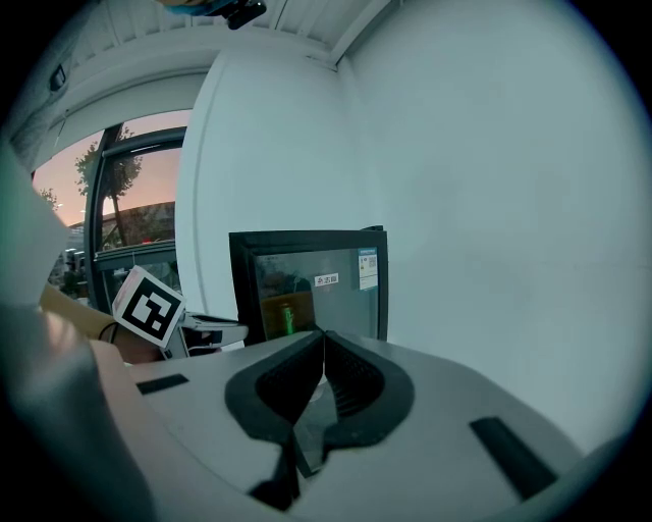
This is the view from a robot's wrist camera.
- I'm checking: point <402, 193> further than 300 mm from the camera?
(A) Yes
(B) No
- A
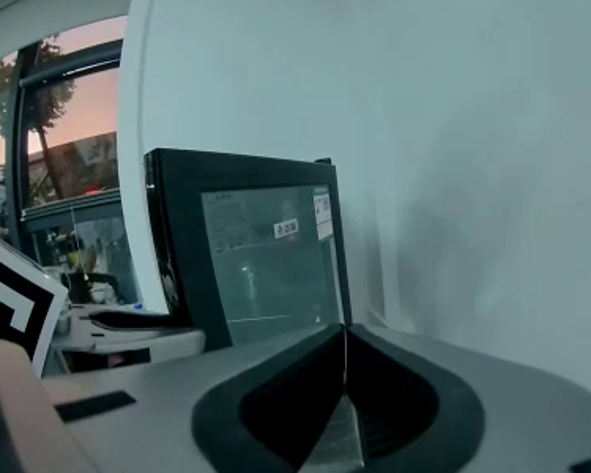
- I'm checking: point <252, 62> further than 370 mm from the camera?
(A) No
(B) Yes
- B
